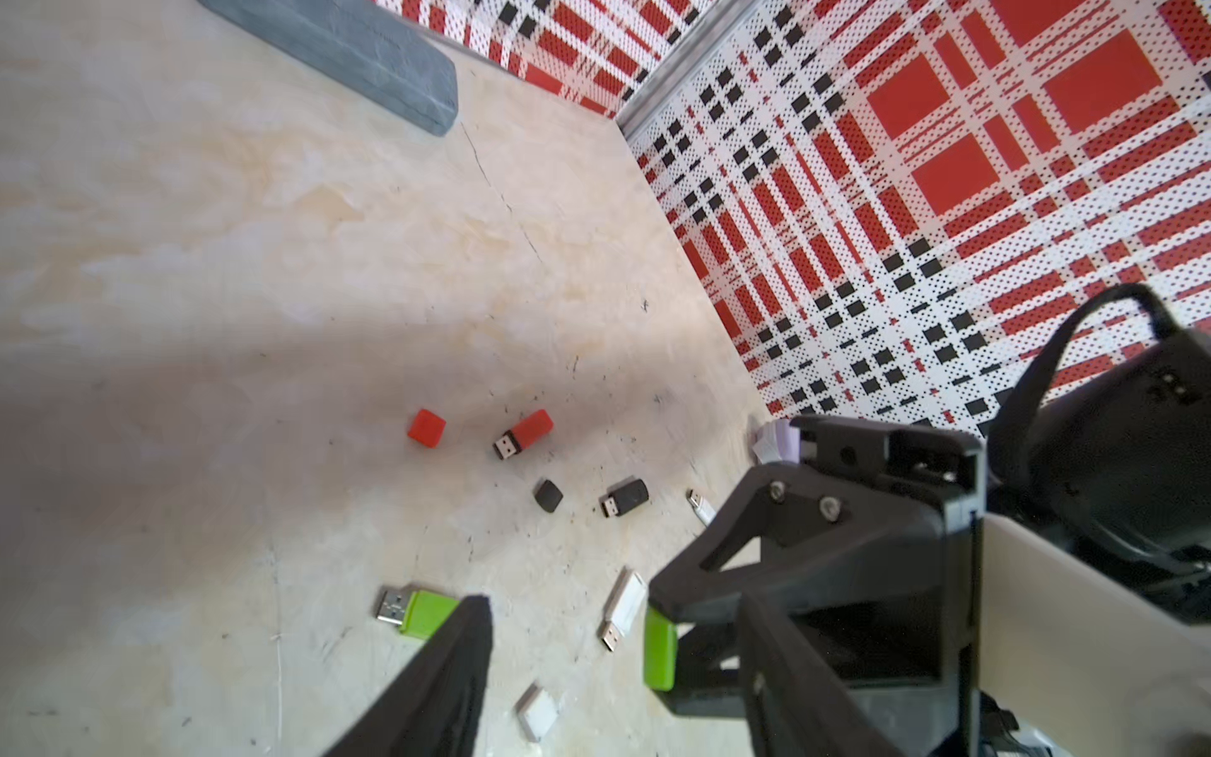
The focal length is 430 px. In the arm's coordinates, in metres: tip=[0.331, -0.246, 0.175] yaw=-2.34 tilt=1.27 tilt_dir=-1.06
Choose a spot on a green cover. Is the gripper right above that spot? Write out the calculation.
Green cover: pixel (658, 648)
Where the gripper would land: (361, 682)
Error right in the image ≈ 0.025 m
Error up in the image ≈ -0.002 m
Image right, in the arm's axes = (cos(yaw), sin(yaw)) = (cos(-2.34), sin(-2.34)) = (-0.696, -0.718)
Image up, in the arm's axes = (-sin(yaw), cos(yaw)) = (0.718, -0.696)
Move = error right · image right + error up · image up = 0.025 · (-0.696, -0.718) + (-0.002) · (0.718, -0.696) = (-0.019, -0.017) m
Goal = tip + move = (0.331, -0.246) + (-0.019, -0.017) = (0.312, -0.263) m
Distance to move = √((-0.019)² + (-0.017)²) = 0.025 m
Lined up (within 0.02 m)? 0.025 ≥ 0.02, so no
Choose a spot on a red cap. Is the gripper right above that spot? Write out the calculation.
Red cap: pixel (426, 428)
Where the gripper would land: (361, 682)
Error right in the image ≈ -0.008 m, after correcting for the viewing angle (in raw pixels, the point is right of the landing spot)
Error up in the image ≈ 0.118 m
Image right, in the arm's axes = (cos(yaw), sin(yaw)) = (cos(-2.34), sin(-2.34)) = (-0.696, -0.718)
Image up, in the arm's axes = (-sin(yaw), cos(yaw)) = (0.718, -0.696)
Move = error right · image right + error up · image up = -0.008 · (-0.696, -0.718) + 0.118 · (0.718, -0.696) = (0.090, -0.076) m
Goal = tip + move = (0.331, -0.246) + (0.090, -0.076) = (0.421, -0.322) m
Distance to move = √(0.090² + (-0.076)²) = 0.118 m
Lined up (within 0.02 m)? 0.118 ≥ 0.02, so no
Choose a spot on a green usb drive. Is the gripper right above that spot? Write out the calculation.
Green usb drive: pixel (420, 609)
Where the gripper would land: (361, 682)
Error right in the image ≈ 0.015 m
Error up in the image ≈ 0.029 m
Image right, in the arm's axes = (cos(yaw), sin(yaw)) = (cos(-2.34), sin(-2.34)) = (-0.696, -0.718)
Image up, in the arm's axes = (-sin(yaw), cos(yaw)) = (0.718, -0.696)
Move = error right · image right + error up · image up = 0.015 · (-0.696, -0.718) + 0.029 · (0.718, -0.696) = (0.010, -0.031) m
Goal = tip + move = (0.331, -0.246) + (0.010, -0.031) = (0.341, -0.277) m
Distance to move = √(0.010² + (-0.031)²) = 0.033 m
Lined up (within 0.02 m)? 0.033 ≥ 0.02, so no
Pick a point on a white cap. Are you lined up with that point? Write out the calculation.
White cap: pixel (537, 711)
Where the gripper would land: (361, 682)
Error right in the image ≈ 0.093 m
Error up in the image ≈ -0.006 m
Image right, in the arm's axes = (cos(yaw), sin(yaw)) = (cos(-2.34), sin(-2.34)) = (-0.696, -0.718)
Image up, in the arm's axes = (-sin(yaw), cos(yaw)) = (0.718, -0.696)
Move = error right · image right + error up · image up = 0.093 · (-0.696, -0.718) + (-0.006) · (0.718, -0.696) = (-0.069, -0.063) m
Goal = tip + move = (0.331, -0.246) + (-0.069, -0.063) = (0.262, -0.309) m
Distance to move = √((-0.069)² + (-0.063)²) = 0.093 m
Lined up (within 0.02 m)? 0.093 ≥ 0.02, so no
